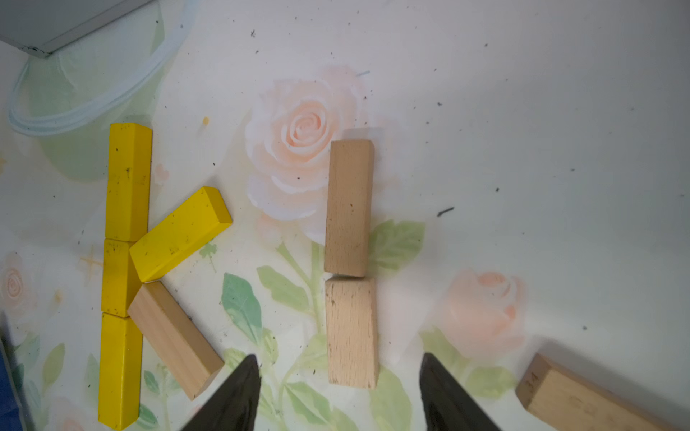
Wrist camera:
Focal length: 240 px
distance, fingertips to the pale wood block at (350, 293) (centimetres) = 5.3
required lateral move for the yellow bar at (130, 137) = left
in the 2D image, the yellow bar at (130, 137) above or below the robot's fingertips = above
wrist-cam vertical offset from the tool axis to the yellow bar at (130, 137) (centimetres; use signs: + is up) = 6.1
